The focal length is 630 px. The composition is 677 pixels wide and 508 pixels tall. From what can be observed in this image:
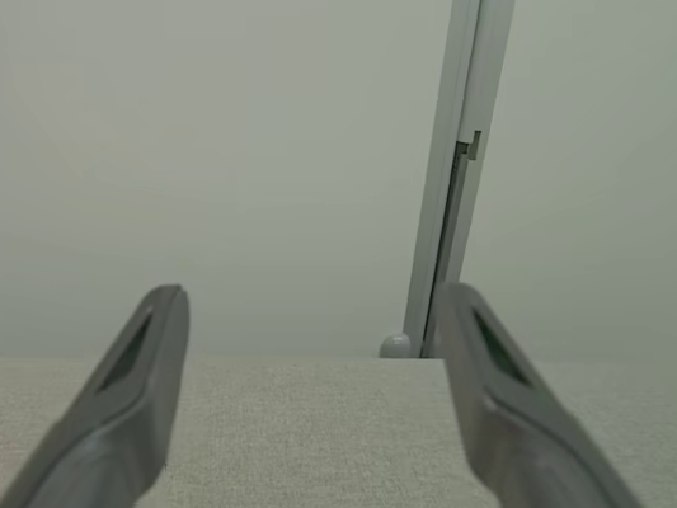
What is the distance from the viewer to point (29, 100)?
619 millimetres

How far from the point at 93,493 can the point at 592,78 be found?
2.485 feet

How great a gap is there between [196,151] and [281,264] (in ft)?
0.542

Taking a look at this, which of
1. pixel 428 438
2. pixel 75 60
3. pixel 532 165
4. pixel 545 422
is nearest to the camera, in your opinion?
pixel 545 422

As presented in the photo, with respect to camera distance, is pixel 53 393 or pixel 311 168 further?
pixel 311 168

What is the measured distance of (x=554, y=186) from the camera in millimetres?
767

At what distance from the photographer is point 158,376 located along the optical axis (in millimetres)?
85

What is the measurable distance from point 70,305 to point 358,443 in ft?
1.519

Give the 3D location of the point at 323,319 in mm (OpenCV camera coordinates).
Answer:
(-19, 80, 778)

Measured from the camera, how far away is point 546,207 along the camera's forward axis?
778 millimetres

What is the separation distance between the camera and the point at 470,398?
0.289ft

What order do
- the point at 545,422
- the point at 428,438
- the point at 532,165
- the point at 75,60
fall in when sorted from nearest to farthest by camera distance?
the point at 545,422 → the point at 428,438 → the point at 75,60 → the point at 532,165

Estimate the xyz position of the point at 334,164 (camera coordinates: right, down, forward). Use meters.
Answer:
(-0.004, -0.101, 0.702)

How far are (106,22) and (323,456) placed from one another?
0.469m

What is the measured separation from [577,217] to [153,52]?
53.5cm

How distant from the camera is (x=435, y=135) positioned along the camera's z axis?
710 millimetres

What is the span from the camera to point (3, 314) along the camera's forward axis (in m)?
0.707

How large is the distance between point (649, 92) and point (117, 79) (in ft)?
1.963

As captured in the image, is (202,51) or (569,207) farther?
(569,207)

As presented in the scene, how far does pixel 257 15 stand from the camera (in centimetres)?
62.3

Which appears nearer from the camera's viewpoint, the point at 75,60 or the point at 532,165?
the point at 75,60

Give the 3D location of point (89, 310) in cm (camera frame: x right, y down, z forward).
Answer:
(-28.6, 6.5, 72.3)

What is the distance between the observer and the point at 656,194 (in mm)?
784
